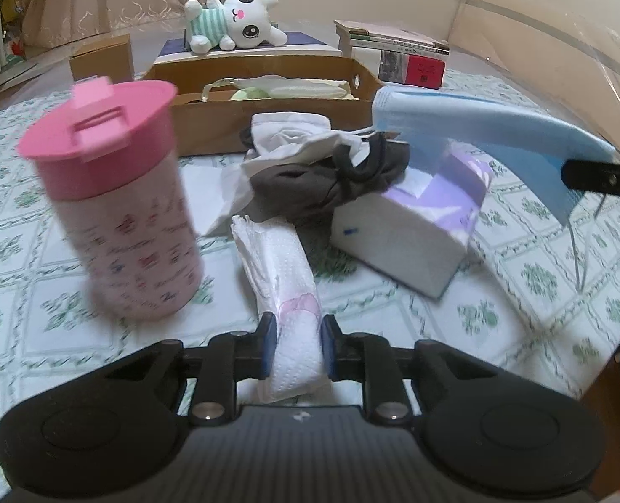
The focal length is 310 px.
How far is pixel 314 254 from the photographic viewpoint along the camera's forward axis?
9.52 inches

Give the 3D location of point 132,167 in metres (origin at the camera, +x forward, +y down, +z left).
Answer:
(0.122, -0.038, 0.080)

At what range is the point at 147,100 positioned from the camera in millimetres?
125

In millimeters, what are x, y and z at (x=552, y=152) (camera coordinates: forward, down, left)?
(143, -60, -149)

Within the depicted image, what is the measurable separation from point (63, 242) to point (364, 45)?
61.8cm

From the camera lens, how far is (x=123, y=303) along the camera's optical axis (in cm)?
17.4

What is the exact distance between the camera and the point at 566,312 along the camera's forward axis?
0.220 metres

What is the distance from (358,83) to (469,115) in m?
0.342

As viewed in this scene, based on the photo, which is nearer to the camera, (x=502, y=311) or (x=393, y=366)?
(x=393, y=366)

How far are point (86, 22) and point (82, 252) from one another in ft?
7.177

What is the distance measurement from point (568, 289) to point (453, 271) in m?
0.178

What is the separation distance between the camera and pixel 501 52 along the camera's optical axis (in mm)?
1127

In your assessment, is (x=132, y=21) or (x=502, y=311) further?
(x=132, y=21)

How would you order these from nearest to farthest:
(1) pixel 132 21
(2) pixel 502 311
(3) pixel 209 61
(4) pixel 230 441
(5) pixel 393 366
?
1. (4) pixel 230 441
2. (5) pixel 393 366
3. (2) pixel 502 311
4. (3) pixel 209 61
5. (1) pixel 132 21

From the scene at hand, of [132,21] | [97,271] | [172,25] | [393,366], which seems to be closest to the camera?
[393,366]

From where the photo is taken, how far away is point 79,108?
0.318ft

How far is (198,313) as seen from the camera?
201mm

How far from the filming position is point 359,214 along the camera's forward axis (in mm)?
212

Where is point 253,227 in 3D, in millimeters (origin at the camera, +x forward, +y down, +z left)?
(200, -15, 36)

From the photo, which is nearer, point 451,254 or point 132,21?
point 451,254

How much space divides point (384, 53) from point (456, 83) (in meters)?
0.258

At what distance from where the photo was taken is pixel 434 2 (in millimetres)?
1209

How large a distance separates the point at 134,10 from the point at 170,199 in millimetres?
2111
